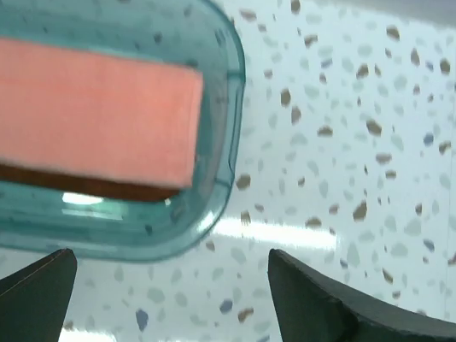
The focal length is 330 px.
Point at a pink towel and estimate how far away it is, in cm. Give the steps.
Pixel: (33, 106)
Edges: (49, 171), (68, 50)
Span in pixels = sqrt((68 - 49)**2 + (171 - 50)**2) = 122 px
Actual span ~ 12.1 cm
Distance from the camera = focal length * actual span / span in pixels = 330 * 12.1 / 122 = 32.7 cm
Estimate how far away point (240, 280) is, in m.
0.36
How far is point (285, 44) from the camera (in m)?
0.39
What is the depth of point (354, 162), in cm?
38.5
